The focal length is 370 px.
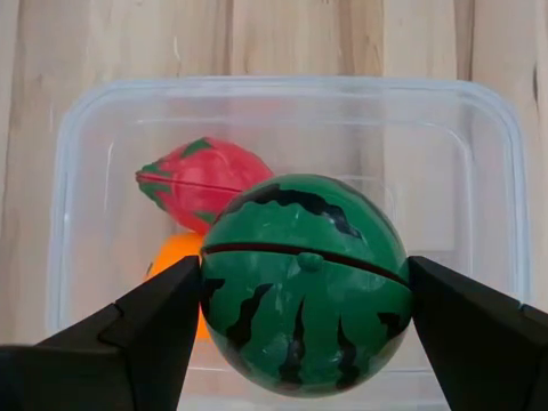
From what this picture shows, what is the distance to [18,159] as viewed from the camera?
0.23 metres

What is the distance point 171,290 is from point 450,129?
0.20 metres

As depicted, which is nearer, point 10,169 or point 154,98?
point 154,98

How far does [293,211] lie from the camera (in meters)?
0.09

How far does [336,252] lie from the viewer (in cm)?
8.3

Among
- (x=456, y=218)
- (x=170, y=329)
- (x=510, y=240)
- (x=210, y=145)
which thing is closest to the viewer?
(x=170, y=329)

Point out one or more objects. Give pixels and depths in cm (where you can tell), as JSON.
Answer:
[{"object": "clear tupperware", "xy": [485, 148]}, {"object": "pink fruit", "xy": [194, 182], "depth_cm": 16.7}, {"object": "small green striped watermelon", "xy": [304, 284], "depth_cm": 8.2}]

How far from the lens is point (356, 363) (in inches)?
3.30

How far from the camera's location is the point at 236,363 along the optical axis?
0.09 meters

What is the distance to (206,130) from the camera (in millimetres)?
227

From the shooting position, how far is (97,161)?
0.750 ft

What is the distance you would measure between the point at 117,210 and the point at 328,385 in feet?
0.59

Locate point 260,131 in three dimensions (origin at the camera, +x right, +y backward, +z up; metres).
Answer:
(-0.008, -0.225, 0.045)

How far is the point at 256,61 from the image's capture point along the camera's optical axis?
23.0cm

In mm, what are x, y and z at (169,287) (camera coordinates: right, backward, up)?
(-23, -81, -18)

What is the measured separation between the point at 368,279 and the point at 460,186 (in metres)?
0.16

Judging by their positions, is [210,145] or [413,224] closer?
[210,145]

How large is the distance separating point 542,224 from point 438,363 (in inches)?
6.78
